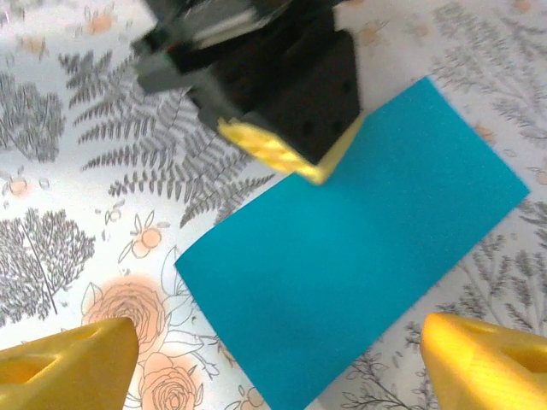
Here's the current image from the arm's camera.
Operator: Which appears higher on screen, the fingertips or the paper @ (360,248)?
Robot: The paper @ (360,248).
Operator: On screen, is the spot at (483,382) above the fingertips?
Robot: No.
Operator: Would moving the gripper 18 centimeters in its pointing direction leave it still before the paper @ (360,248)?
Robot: No.
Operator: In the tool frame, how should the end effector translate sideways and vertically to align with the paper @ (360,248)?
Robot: Right: 4.4 centimeters / down: 2.4 centimeters.
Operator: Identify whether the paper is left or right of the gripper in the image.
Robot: Right.
